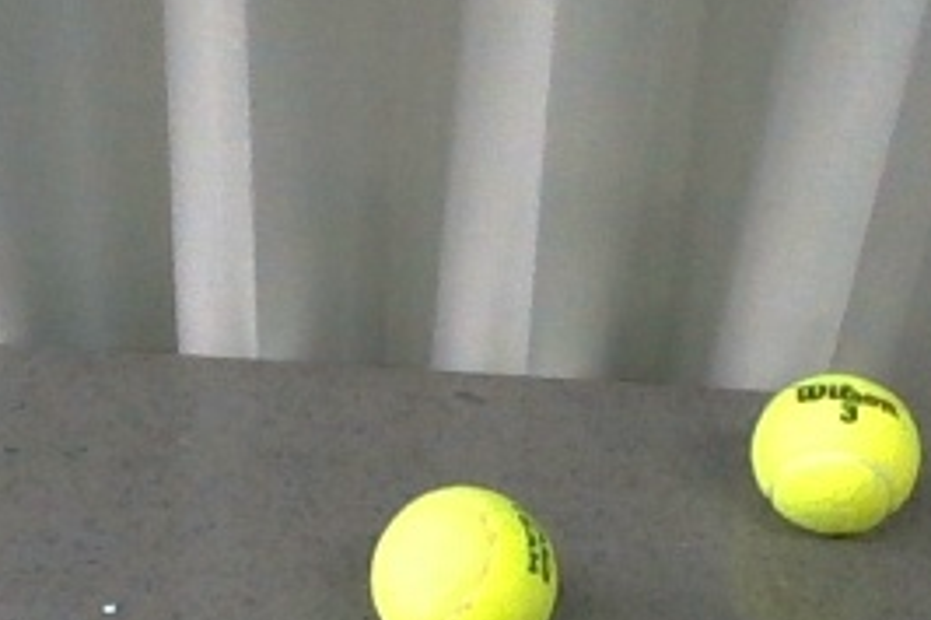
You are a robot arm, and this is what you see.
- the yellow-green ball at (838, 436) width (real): 2.7 inches
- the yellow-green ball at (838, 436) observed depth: 22.6 inches
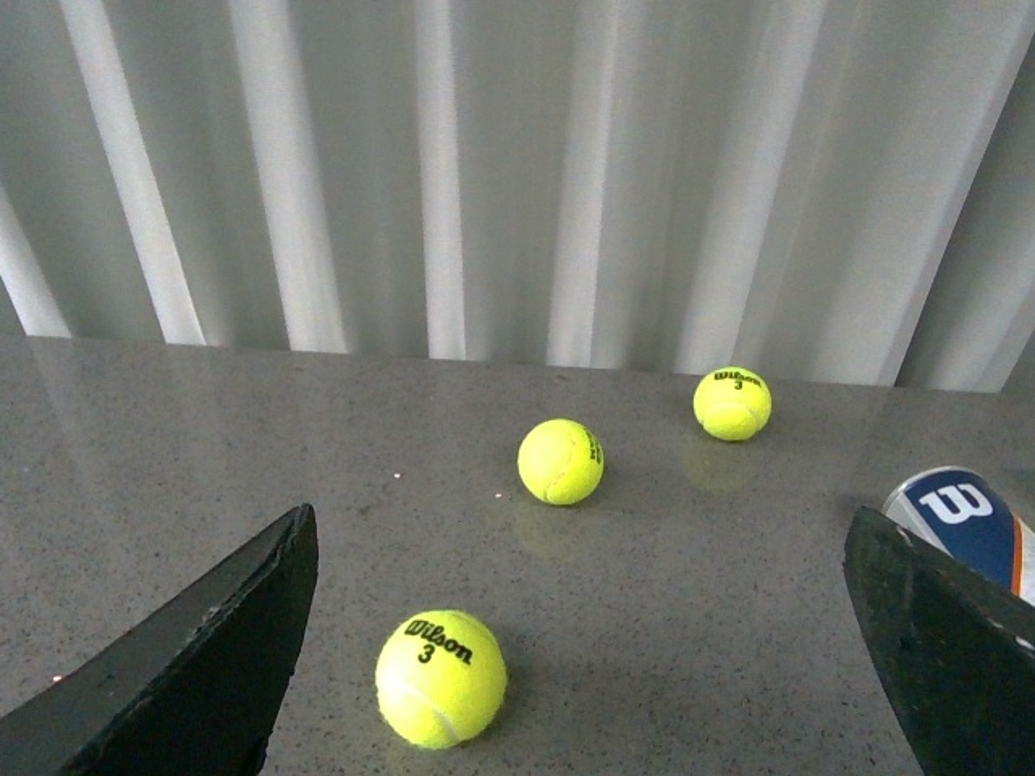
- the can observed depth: 14.5 inches
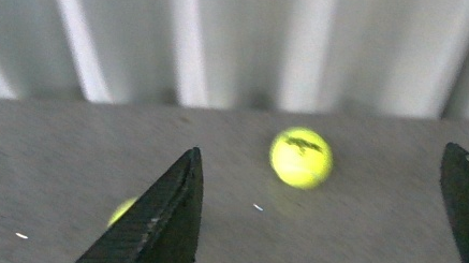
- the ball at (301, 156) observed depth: 19.7 inches
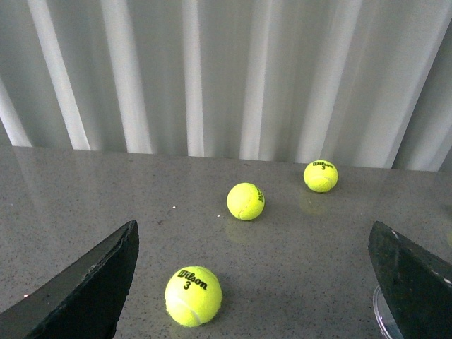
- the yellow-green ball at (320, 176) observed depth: 22.5 inches
